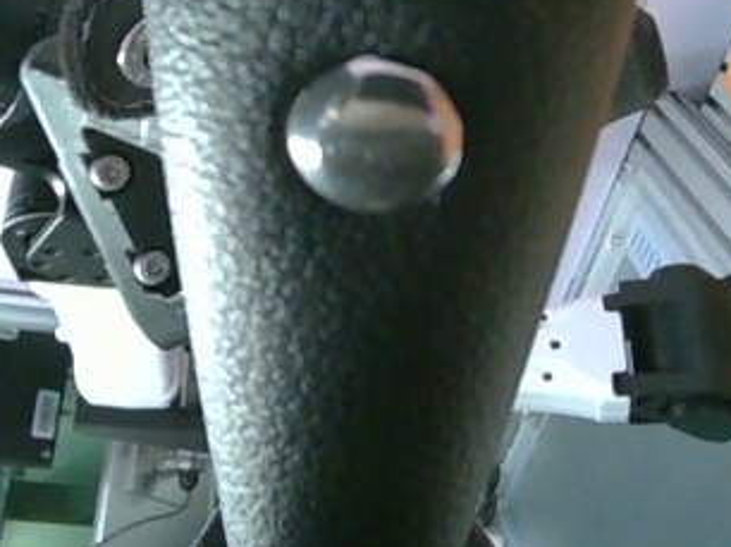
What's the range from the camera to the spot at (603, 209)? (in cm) 86.8 cm or so.
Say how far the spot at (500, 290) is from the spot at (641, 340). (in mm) Best guess: 505 mm.
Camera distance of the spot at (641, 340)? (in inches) Approximately 20.7 in.
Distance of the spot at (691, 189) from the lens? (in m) Approximately 0.744 m.
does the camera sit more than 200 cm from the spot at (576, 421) No
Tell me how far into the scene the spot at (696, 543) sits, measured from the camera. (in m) Roughly 0.699 m from the viewpoint.
